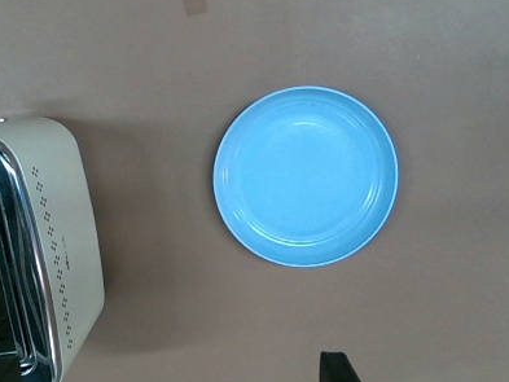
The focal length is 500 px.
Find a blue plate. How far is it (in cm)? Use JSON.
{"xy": [307, 176], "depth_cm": 55.7}
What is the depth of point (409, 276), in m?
0.583
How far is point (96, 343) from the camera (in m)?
0.609
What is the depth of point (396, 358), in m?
0.601
